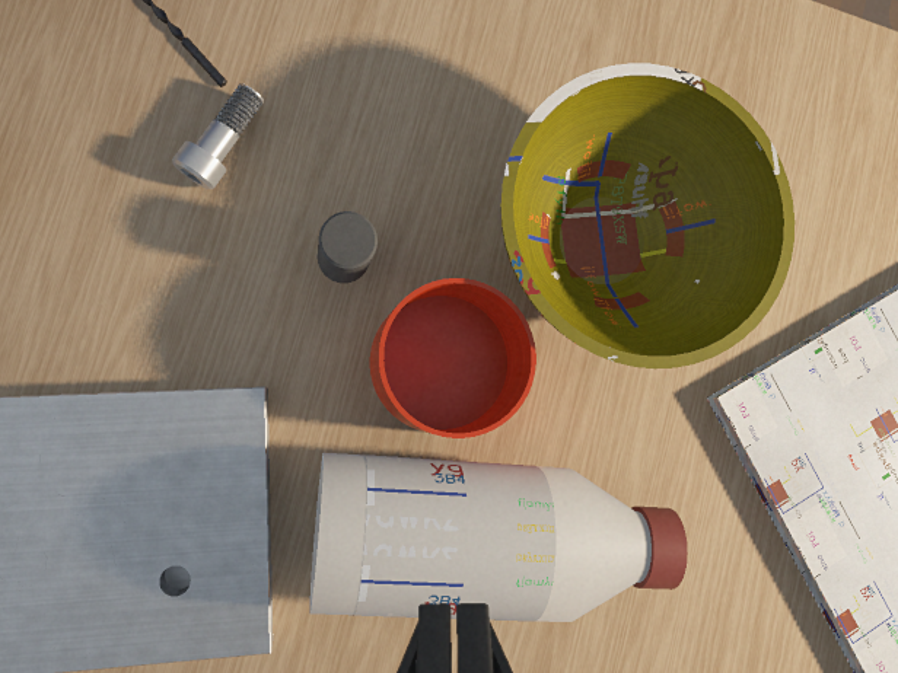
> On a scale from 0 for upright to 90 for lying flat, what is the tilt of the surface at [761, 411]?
90°
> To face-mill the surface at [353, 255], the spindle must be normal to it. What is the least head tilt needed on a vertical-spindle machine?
1°
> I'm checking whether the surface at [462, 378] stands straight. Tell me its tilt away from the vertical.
90°
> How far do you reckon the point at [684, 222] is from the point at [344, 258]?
14.5 cm
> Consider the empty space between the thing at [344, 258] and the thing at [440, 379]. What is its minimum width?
1.9 cm
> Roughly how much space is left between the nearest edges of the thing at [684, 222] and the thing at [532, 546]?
4.4 cm
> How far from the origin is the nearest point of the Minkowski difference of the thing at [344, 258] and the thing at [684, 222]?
4.5 cm
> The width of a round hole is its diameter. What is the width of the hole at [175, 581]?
1.1 cm
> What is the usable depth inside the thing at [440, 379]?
3.4 cm
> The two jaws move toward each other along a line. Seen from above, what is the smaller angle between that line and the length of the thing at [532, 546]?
5°
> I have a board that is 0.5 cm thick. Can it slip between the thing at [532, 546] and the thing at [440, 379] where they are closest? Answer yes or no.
yes
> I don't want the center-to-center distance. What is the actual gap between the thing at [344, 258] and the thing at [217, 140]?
4.5 cm
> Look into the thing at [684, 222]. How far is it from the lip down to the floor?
4.9 cm
